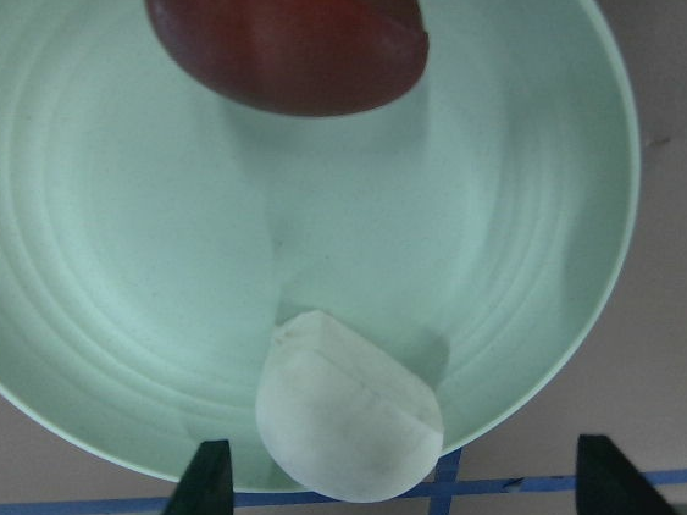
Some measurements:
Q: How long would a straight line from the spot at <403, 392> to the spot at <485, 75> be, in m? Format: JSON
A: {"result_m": 0.098}
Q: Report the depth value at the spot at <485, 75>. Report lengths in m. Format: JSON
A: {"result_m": 0.155}
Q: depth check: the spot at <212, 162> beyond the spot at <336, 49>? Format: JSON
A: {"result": true}
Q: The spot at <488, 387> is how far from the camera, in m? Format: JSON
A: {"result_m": 0.197}
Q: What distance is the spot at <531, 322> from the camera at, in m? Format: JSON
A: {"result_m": 0.187}
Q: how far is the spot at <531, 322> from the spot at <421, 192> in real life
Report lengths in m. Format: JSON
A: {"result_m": 0.058}
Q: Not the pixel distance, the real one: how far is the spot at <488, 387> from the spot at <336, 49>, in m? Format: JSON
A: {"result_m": 0.133}
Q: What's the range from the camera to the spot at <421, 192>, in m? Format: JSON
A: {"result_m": 0.175}
